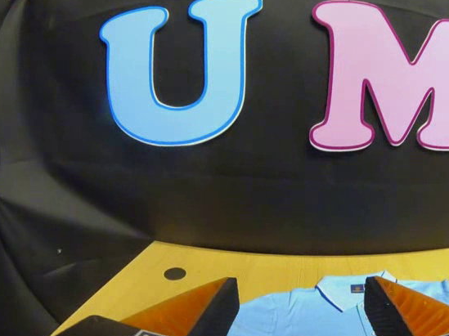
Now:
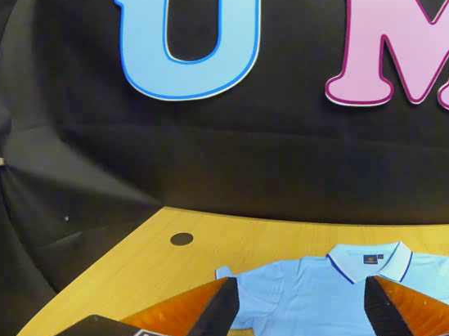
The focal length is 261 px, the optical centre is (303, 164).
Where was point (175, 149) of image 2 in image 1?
[165, 189]
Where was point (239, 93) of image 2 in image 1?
[225, 139]
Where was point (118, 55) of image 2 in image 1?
[105, 95]
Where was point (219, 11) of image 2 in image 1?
[205, 55]
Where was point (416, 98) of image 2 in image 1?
[396, 140]
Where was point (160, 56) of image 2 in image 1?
[148, 100]
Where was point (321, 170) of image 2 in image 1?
[307, 208]
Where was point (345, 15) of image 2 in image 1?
[328, 61]
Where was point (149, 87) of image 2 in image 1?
[137, 131]
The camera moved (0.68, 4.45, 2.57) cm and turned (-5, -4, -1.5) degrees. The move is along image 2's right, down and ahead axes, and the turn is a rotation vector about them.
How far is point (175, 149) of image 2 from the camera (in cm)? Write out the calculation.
In image 1: (165, 189)
Lens distortion: too large to triangulate
Depth by eye ≈ 49.6 cm
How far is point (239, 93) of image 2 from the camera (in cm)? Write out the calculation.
In image 1: (225, 139)
Lens distortion: too large to triangulate
Depth by eye ≈ 43.3 cm
